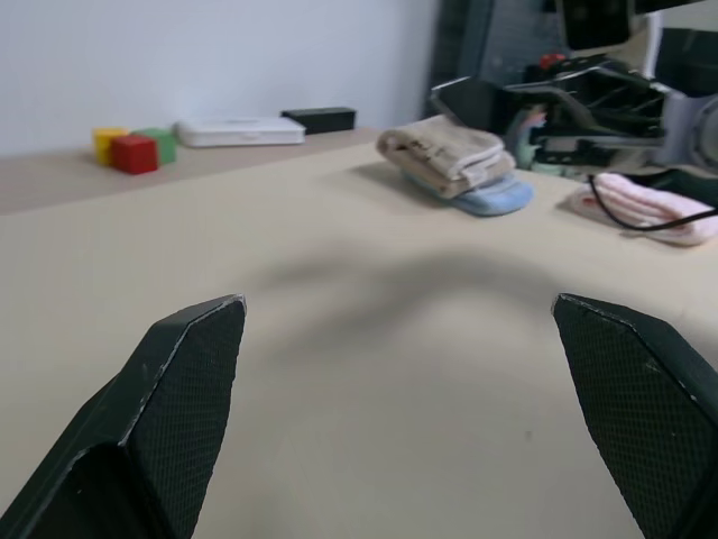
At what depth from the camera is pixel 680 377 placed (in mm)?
64

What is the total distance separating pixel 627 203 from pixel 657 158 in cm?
31.0

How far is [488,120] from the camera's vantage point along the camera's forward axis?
0.882 ft

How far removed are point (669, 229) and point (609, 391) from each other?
0.58 metres

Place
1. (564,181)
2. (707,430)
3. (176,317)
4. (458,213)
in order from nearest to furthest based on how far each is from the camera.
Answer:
(707,430), (176,317), (458,213), (564,181)

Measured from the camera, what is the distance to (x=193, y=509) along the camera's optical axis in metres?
0.07

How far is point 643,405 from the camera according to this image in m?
0.07

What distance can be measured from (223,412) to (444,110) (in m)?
0.21

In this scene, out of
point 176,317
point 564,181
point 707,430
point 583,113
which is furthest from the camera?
point 564,181

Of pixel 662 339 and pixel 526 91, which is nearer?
pixel 662 339

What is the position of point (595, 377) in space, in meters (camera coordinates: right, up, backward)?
(0.046, -0.021, -0.085)

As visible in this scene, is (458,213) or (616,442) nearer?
(616,442)

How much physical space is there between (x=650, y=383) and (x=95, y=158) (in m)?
0.68

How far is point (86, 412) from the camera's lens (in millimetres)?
60

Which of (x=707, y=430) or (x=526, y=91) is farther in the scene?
(x=526, y=91)

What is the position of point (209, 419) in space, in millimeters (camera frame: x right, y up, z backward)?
(-27, -27, -79)

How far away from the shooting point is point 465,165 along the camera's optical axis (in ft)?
1.82

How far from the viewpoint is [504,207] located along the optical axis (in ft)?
1.85

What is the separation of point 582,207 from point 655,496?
2.008 ft

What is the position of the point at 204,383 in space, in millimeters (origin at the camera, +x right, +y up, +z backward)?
(-28, -20, -78)

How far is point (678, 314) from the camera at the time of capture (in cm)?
38.1

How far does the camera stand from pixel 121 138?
1.769ft
